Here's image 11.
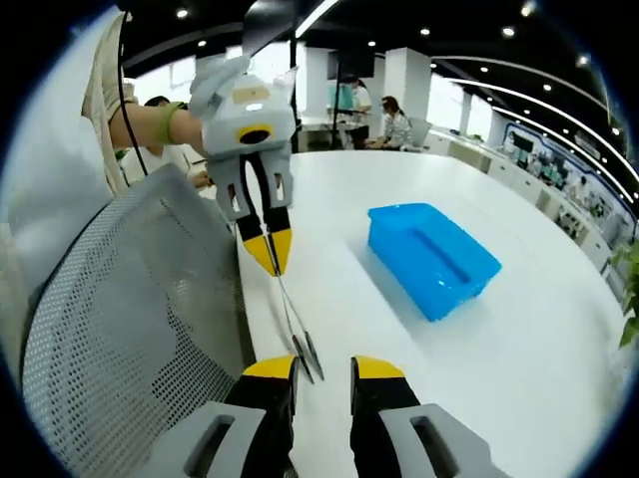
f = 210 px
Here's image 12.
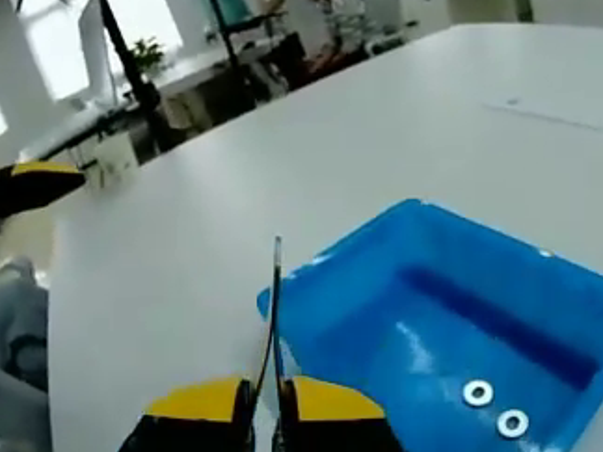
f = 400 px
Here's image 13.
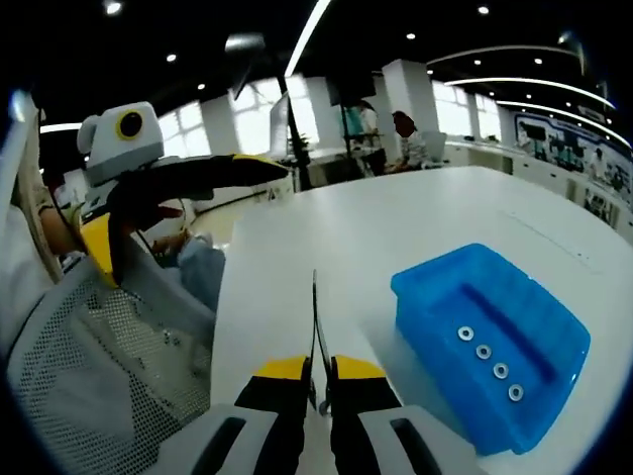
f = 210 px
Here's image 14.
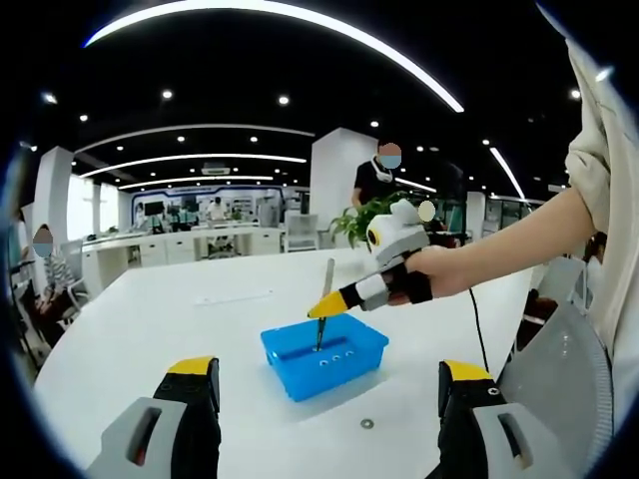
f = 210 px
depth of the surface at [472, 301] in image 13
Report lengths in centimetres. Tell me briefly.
I'd estimate 17.1cm.
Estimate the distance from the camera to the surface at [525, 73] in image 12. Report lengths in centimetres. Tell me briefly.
Roughly 52.6cm.
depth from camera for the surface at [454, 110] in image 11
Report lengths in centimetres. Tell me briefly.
Somewhere near 392.5cm.
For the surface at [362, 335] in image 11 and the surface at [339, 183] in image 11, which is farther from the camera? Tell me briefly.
The surface at [339, 183] in image 11 is the farther one.
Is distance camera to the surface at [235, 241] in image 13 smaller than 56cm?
yes
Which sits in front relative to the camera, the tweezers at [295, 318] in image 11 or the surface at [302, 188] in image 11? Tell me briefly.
The tweezers at [295, 318] in image 11 is closest.
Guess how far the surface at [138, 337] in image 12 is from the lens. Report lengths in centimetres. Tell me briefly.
The camera is 29.0cm from the surface at [138, 337] in image 12.
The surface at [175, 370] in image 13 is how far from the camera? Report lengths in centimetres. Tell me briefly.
The camera is 14.7cm from the surface at [175, 370] in image 13.
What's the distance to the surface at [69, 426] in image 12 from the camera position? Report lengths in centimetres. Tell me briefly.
21.8cm, roughly.
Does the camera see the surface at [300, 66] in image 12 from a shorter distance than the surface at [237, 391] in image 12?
no
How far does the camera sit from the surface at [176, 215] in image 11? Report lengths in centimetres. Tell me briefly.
Maybe 21.4cm.
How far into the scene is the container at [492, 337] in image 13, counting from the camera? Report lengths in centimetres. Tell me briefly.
I'd estimate 12.8cm.
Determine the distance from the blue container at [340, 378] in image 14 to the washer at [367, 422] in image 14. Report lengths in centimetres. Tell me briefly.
I'd say 7.8cm.
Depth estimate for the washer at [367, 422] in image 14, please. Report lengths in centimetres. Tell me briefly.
It's about 19.9cm away.
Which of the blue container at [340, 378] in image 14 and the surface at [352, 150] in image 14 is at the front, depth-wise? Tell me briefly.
The blue container at [340, 378] in image 14 sits closer.
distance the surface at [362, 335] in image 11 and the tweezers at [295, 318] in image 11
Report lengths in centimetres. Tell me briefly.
approx 7.1cm
